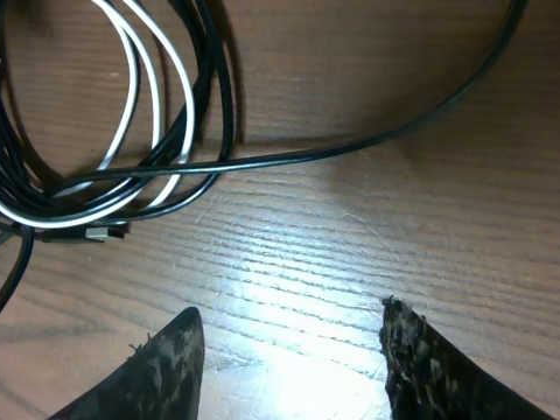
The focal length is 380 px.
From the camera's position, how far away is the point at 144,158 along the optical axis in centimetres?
17.4

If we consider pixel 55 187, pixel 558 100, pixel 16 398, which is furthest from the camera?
pixel 16 398

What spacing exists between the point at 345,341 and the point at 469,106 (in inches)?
4.20

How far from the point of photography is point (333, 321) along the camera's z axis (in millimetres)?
164

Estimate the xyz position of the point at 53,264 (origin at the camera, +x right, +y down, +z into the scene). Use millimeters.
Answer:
(-119, 29, 199)

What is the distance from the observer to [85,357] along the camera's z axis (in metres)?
0.205

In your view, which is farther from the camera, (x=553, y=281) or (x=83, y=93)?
(x=83, y=93)

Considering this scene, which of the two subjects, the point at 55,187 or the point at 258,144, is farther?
the point at 55,187

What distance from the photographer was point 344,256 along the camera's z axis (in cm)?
15.8

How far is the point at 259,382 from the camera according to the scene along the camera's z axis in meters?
0.179

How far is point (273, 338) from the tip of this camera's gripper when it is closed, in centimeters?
8.2

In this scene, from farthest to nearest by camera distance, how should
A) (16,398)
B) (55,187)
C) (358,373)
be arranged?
1. (16,398)
2. (55,187)
3. (358,373)

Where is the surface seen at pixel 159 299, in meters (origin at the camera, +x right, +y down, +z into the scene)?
(-0.059, 0.044, 0.186)

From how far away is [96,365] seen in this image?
8.04 inches

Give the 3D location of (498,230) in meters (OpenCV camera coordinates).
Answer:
(0.082, 0.008, 0.141)

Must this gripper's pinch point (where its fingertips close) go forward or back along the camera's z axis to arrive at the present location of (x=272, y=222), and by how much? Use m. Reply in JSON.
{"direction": "forward", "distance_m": 0.069}

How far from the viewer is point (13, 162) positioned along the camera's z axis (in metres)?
0.184

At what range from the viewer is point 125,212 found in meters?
0.178

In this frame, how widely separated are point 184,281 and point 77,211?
0.060 meters

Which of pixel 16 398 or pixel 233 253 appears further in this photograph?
pixel 16 398

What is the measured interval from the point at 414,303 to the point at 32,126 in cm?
19.8

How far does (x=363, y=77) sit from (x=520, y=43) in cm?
5.4

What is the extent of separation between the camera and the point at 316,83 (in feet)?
0.487

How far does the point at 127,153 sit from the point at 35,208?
0.054m

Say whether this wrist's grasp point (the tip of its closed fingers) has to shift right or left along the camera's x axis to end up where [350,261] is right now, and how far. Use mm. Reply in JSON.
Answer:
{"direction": "right", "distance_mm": 29}

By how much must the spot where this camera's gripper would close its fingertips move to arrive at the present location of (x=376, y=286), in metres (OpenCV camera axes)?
(0.039, -0.003, 0.062)

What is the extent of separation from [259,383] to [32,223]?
131mm
